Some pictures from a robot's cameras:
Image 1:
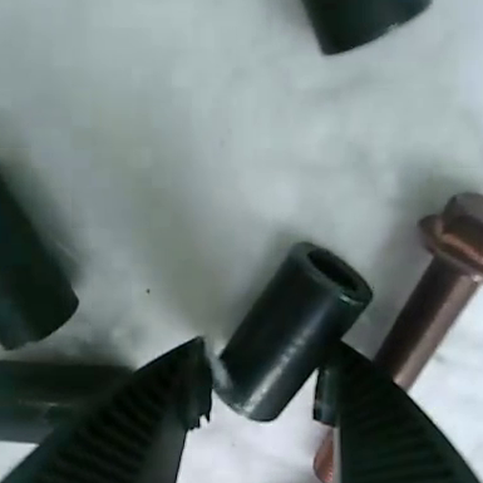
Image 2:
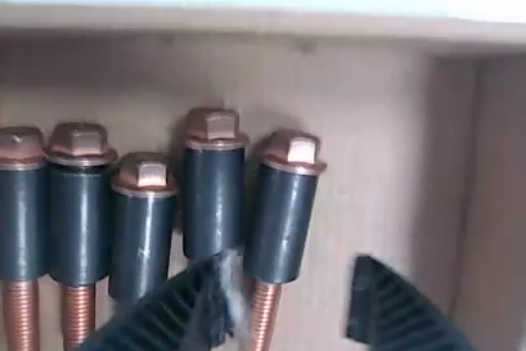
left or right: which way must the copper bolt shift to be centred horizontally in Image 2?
right
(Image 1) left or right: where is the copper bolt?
right
